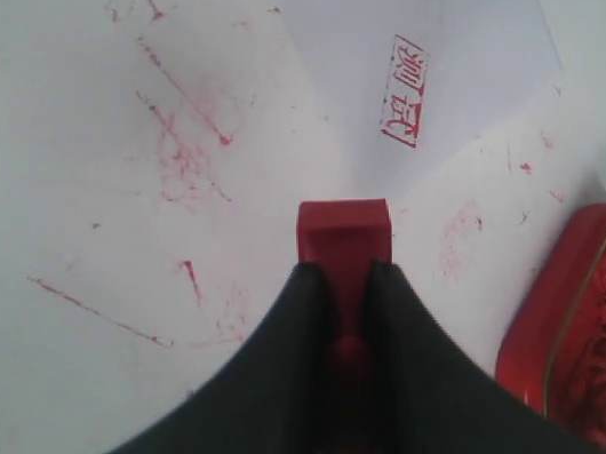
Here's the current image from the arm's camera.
Compute the real length of the red stamp. -> 0.040 m
How far off is the red stamp from whoever took this picture? -> 0.216 m
